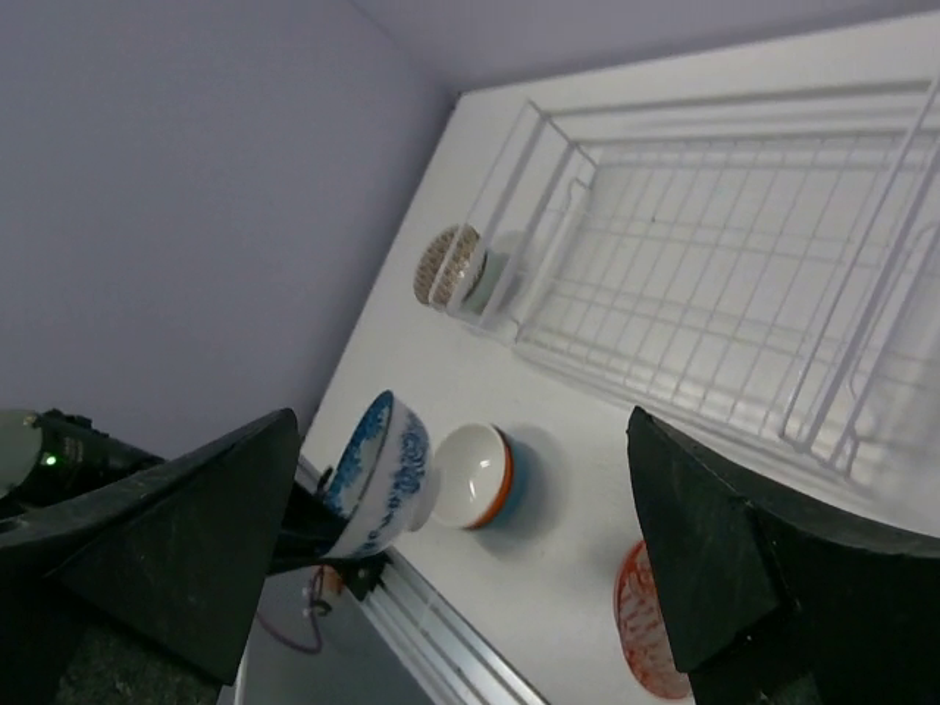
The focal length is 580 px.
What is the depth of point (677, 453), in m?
0.111
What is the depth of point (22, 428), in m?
0.332
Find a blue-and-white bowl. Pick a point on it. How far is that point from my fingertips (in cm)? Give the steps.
Where the fingertips would meet: at (460, 421), depth ≈ 14.9 cm
Blue-and-white bowl: at (373, 491), depth ≈ 35.2 cm
Forward = object depth − fingertip depth = 35.2 − 14.9 = 20.3 cm
Right of the fingertips ≈ -6.0 cm
Down from the fingertips ≈ 6.8 cm
Distance = √(forward² + right² + down²) = √(20.3² + (-6.0)² + 6.8²) = 22.2 cm
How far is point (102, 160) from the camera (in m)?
0.791
